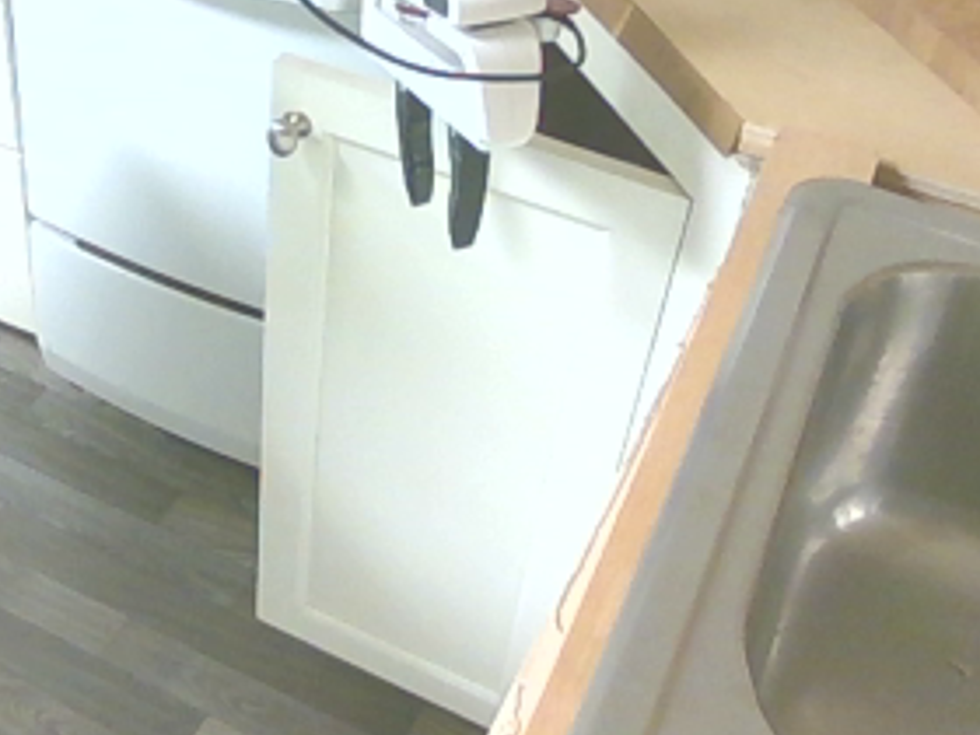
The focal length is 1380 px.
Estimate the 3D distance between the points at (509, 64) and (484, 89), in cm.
2.1
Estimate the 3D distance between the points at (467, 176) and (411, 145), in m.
0.076
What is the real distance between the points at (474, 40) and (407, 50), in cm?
11.4
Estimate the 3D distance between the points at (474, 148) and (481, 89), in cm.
8.1
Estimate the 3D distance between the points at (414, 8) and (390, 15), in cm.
6.8
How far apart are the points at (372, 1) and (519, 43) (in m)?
0.173
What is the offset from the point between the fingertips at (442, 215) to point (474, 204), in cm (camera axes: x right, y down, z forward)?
1.6, -0.7, -4.6
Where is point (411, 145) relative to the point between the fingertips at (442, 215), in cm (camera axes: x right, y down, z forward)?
-2.2, -5.0, 0.1
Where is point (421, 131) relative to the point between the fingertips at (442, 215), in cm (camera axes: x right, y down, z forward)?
-1.5, -6.0, -0.1
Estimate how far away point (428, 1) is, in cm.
84.4
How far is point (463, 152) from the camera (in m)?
0.900
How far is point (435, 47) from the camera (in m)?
0.890
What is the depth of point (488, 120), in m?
0.836
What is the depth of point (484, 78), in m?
0.825
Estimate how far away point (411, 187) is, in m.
0.994
